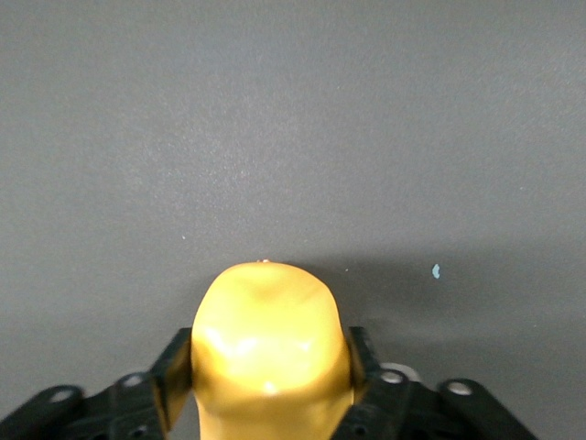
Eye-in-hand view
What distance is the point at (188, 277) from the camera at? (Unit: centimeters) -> 17.8
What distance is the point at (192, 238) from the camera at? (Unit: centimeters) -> 17.8
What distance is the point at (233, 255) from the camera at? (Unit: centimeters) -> 17.8
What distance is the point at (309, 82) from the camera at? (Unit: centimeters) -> 17.7
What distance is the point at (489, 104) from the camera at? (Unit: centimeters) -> 17.4
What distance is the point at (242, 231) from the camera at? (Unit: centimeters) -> 17.8
